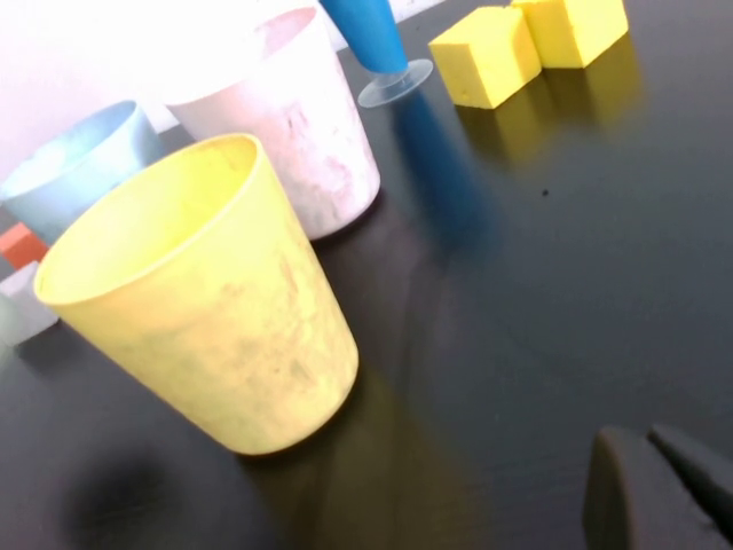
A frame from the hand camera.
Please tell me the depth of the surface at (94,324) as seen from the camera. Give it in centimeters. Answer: Depth: 19.0 cm.
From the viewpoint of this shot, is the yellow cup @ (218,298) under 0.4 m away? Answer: Yes
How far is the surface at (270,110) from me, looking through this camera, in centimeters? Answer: It's 29.1 cm away.
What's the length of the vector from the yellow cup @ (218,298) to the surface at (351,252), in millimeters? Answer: Around 125 mm, point to point.
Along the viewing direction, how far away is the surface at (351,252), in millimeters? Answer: 308 mm from the camera.
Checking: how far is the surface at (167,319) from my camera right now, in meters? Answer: The camera is 0.187 m from the surface at (167,319).
